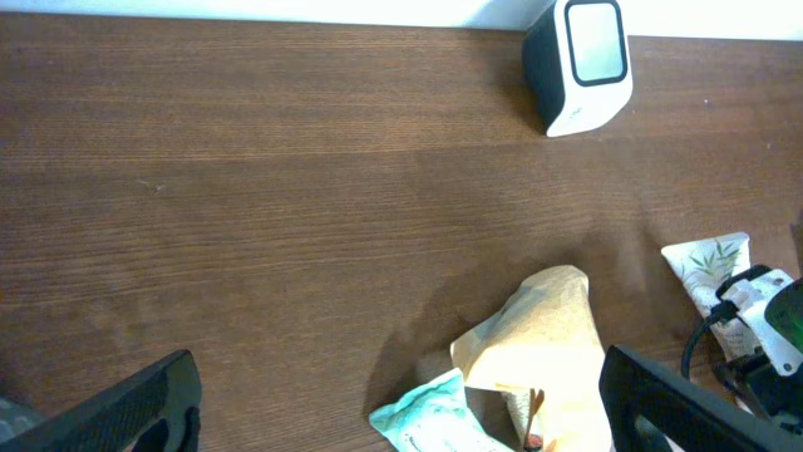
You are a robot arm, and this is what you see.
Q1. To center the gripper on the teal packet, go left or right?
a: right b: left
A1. a: right

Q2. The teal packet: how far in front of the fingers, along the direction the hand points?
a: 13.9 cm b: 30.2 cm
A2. a: 13.9 cm

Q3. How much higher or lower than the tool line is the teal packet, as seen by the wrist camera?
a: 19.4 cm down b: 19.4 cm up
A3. a: 19.4 cm down

